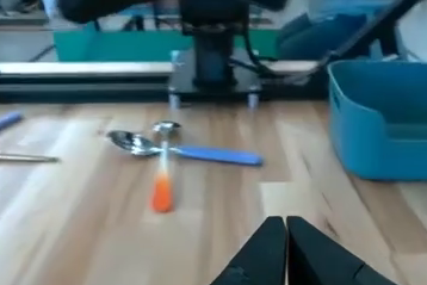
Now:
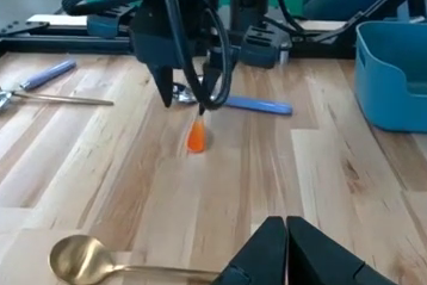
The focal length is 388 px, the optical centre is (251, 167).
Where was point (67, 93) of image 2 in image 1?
[7, 149]
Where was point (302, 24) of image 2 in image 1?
[271, 65]
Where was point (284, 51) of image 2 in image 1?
[253, 95]
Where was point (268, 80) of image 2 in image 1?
[236, 127]
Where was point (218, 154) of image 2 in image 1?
[175, 215]
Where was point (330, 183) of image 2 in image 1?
hidden
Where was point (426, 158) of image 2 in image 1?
[415, 211]
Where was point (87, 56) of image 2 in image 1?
[37, 106]
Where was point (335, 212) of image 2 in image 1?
out of view
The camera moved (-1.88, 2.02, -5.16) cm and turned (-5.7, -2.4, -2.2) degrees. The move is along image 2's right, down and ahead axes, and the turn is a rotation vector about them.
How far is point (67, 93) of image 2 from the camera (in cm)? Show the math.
In image 1: (7, 149)
Lens distortion: small
With the camera's turn undone = (7, 149) rotated by (5.7, 2.4, 2.2) degrees = (28, 102)
Parallax in x = 28 − 67 = -39 px
Pixels from centre = 28 − 251 = -223 px
Depth = (focal length × move right − pixels from centre × move ahead) / parallax = (388 × (-1.88) − (-223) × (-5.16)) / (-39) = (-729.44 − 1150.68) / (-39) = -1880.12 / (-39) = 48.2 cm
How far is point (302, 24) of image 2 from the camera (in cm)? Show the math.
In image 1: (271, 65)
Lens distortion: small
With the camera's turn undone = (271, 65) rotated by (5.7, 2.4, 2.2) degrees = (293, 23)
Parallax in x = 293 − 302 = -9 px, too small to triangulate
Depth ≈ 68.6 cm
